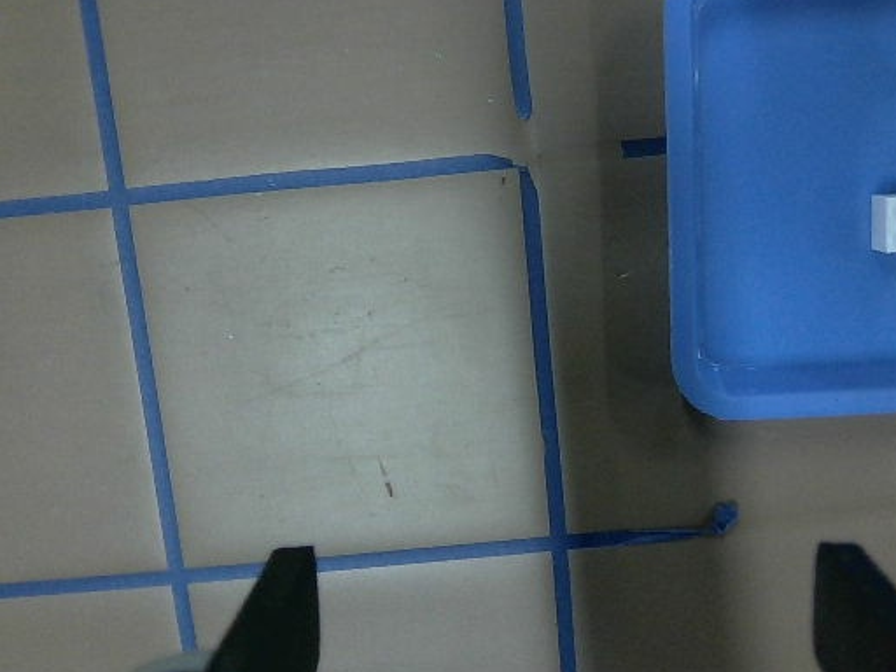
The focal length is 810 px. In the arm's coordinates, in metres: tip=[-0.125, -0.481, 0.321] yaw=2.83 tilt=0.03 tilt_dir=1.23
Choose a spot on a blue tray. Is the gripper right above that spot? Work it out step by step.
Blue tray: pixel (846, 67)
Where the gripper would land: (528, 282)
Error right in the picture ≈ 0.186 m
Error up in the picture ≈ 0.125 m
Picture right, in the arm's axes = (cos(yaw), sin(yaw)) = (cos(2.83), sin(2.83)) = (-0.952, 0.307)
Picture up, in the arm's axes = (-sin(yaw), cos(yaw)) = (-0.307, -0.952)
Move = error right × picture right + error up × picture up = 0.186 × (-0.952, 0.307) + 0.125 × (-0.307, -0.952) = (-0.215, -0.062) m
New position = tip + move = (-0.125, -0.481) + (-0.215, -0.062) = (-0.340, -0.543) m
Distance to move = √((-0.215)² + (-0.062)²) = 0.224 m
Lined up (within 0.02 m)? 0.224 ≥ 0.02, so no
